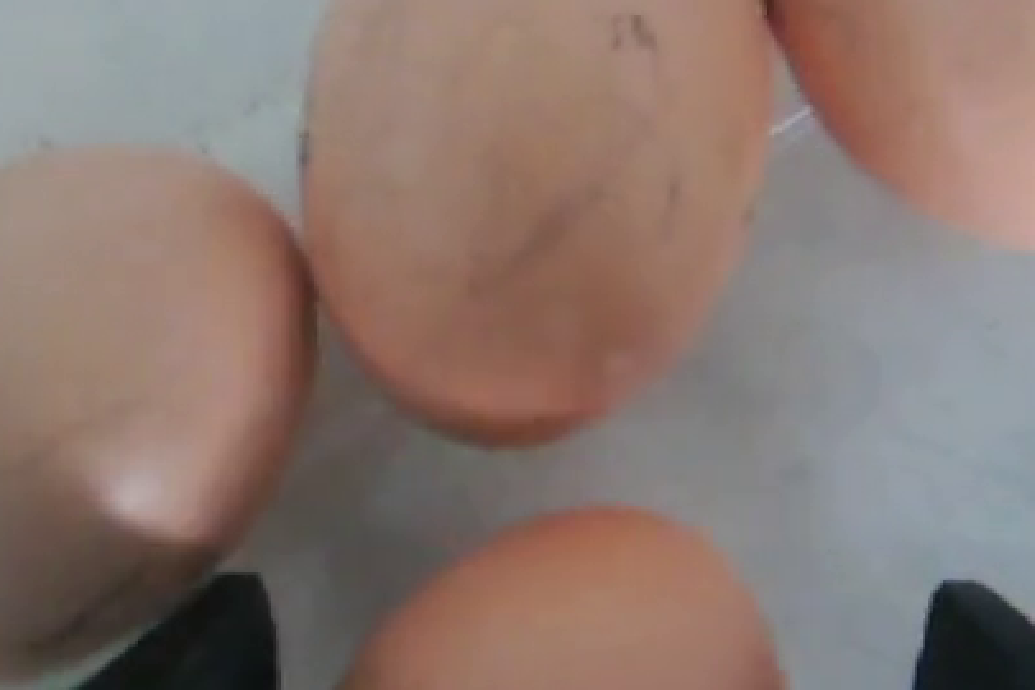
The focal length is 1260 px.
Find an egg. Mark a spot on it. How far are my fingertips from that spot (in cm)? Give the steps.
Where the fingertips would meet: at (606, 666), depth ≈ 12.0 cm
Egg: at (57, 371), depth ≈ 10.0 cm
Forward = object depth − fingertip depth = 10.0 − 12.0 = -2.0 cm
Right of the fingertips ≈ -4.3 cm
Down from the fingertips ≈ -2.9 cm
Total distance = √(forward² + right² + down²) = √((-2.0)² + (-4.3)² + (-2.9)²) = 5.6 cm
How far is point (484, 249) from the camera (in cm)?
9.9
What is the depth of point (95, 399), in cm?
10.0
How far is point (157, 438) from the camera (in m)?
0.102
